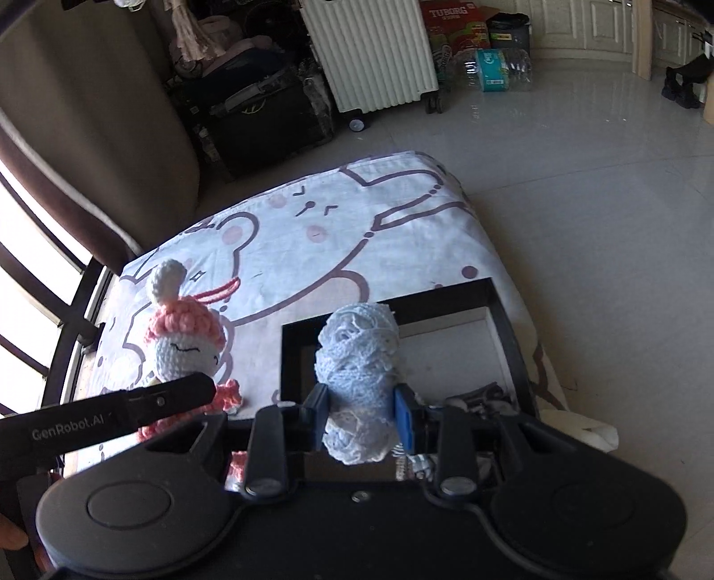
Question: Which is the far one, the black-rimmed tray at x=513, y=339 or the spot at pixel x=525, y=291? Reply in plain English.
Answer: In this photo, of the black-rimmed tray at x=513, y=339 and the spot at pixel x=525, y=291, the more distant one is the spot at pixel x=525, y=291.

Question: Camera distance of the spot at pixel x=510, y=66? Reply in plain English.
Answer: Along the camera's viewing axis, the spot at pixel x=510, y=66 is 0.846 m out.

Question: Tell me the distance between the camera and the spot at pixel x=151, y=139. Reply in plain English.
Answer: The camera sees the spot at pixel x=151, y=139 at a depth of 0.746 m.

Question: how far the black-rimmed tray at x=513, y=339 from the spot at pixel x=151, y=139
Reply in plain English.
Answer: The straight-line distance between the black-rimmed tray at x=513, y=339 and the spot at pixel x=151, y=139 is 1.050 m.

Question: Is the spot at pixel x=82, y=363 nearer than 0.3 m to the camera or not? Answer yes or no.
Answer: no

Question: How far back from the lens is the spot at pixel x=288, y=38? Reply in plain English.
Answer: The scene depth at the spot at pixel x=288, y=38 is 1.003 m.

Question: Range to the spot at pixel x=202, y=191? Reply in plain English.
Answer: The spot at pixel x=202, y=191 appears at a camera distance of 1.073 m.

